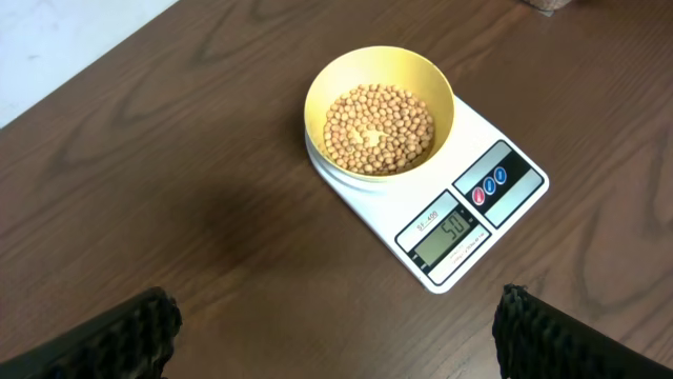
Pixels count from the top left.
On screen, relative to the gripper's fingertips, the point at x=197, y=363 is lower.
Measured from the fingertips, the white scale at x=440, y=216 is 9 in away.
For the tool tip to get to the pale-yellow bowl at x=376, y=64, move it 1 in to the right, 1 in up and 10 in forward.
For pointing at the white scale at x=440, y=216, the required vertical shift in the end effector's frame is down.
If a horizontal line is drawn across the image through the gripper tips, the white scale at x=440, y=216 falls above it.
